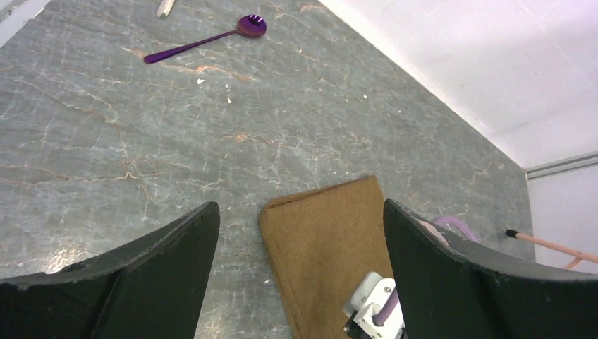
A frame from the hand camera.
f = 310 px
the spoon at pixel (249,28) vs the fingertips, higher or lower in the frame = higher
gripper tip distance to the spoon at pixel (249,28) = 43 cm
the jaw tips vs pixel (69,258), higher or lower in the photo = higher
